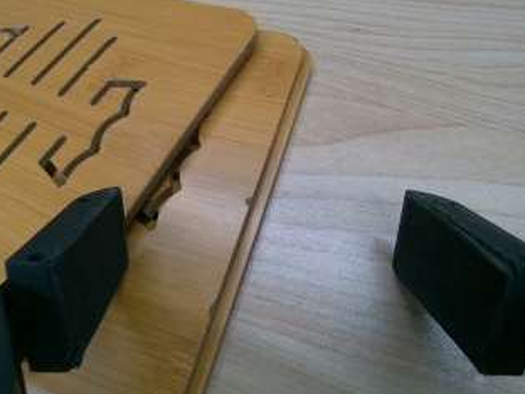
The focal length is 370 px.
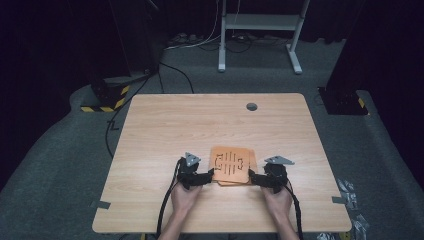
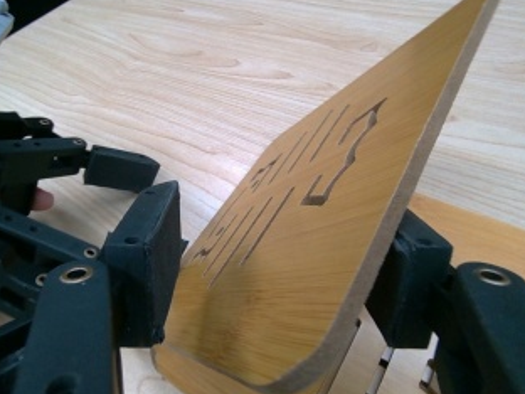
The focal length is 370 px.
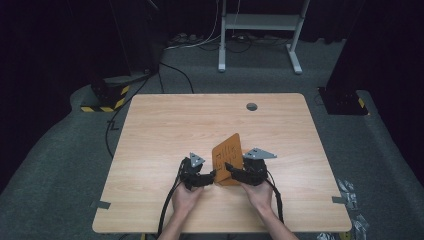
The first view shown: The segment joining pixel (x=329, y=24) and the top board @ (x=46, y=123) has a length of 12.0 centimeters.
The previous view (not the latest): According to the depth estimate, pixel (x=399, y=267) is 7.8 centimeters from the camera.
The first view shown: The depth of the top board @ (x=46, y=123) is 12.4 centimeters.
